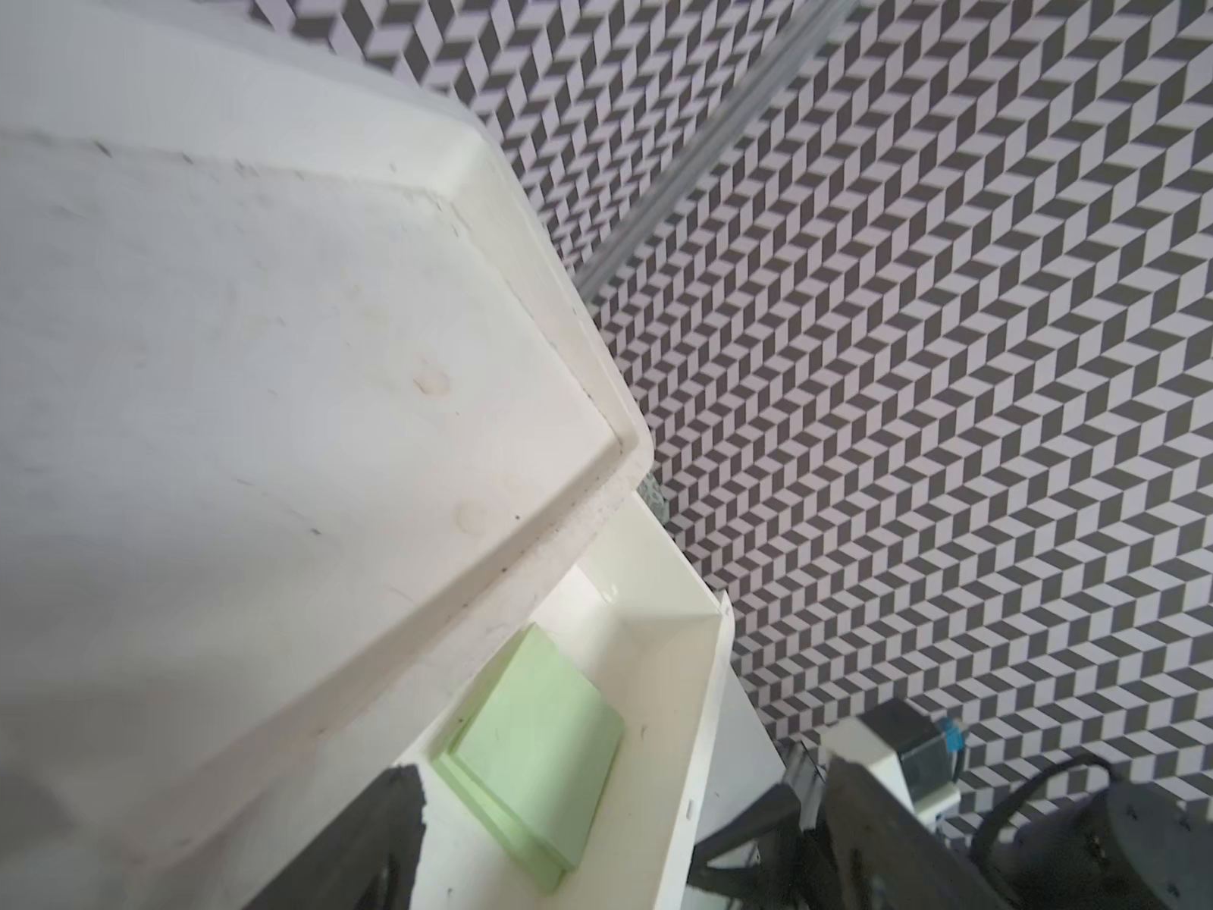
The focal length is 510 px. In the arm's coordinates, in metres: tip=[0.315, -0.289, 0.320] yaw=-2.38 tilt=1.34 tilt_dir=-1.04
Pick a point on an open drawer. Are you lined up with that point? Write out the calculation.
Open drawer: pixel (686, 748)
Going straight down, the gripper lands at: (413, 842)
Error right in the image ~ 0.132 m
Error up in the image ~ 0.054 m
Image right, in the arm's axes = (cos(yaw), sin(yaw)) = (cos(-2.38), sin(-2.38)) = (-0.724, -0.690)
Image up, in the arm's axes = (-sin(yaw), cos(yaw)) = (0.690, -0.724)
Move = error right * image right + error up * image up = 0.132 * (-0.724, -0.690) + 0.054 * (0.690, -0.724) = (-0.058, -0.130) m
Target = tip + move = (0.315, -0.289) + (-0.058, -0.130) = (0.257, -0.419) m
Distance to move = sqrt((-0.058)**2 + (-0.130)**2) = 0.142 m
Lined up (within 0.02 m)? 0.142 >= 0.02, so no
